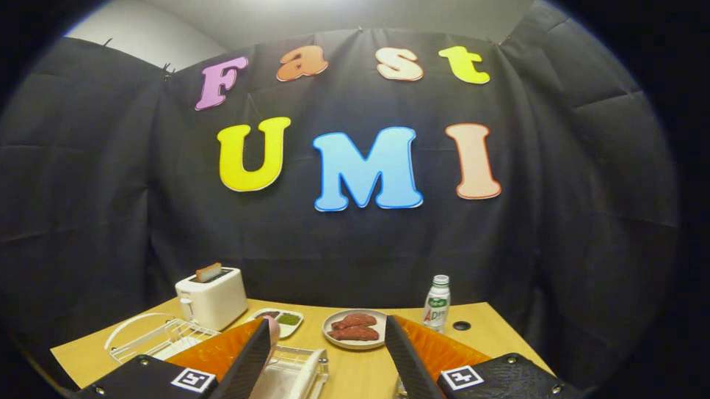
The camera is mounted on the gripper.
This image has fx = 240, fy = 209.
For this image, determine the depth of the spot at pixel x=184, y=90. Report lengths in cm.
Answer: 83.1 cm or so.
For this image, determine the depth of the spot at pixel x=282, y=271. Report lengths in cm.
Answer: 75.5 cm or so.
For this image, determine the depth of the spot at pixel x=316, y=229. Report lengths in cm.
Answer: 75.8 cm or so.
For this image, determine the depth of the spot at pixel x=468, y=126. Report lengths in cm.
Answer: 73.0 cm or so.
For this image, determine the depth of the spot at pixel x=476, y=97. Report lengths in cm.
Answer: 73.3 cm or so.
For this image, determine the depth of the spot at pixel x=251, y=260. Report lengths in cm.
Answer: 76.4 cm or so.
